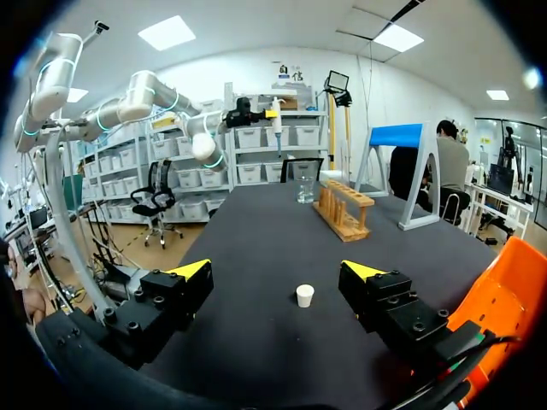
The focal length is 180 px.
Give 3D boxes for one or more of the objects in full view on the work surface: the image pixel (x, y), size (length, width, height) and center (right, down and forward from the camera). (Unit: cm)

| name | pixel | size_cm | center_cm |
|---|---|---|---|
| small white cup | [304, 292] | [1.8, 1.7, 2.7] | [3.9, 11.7, 20.3] |

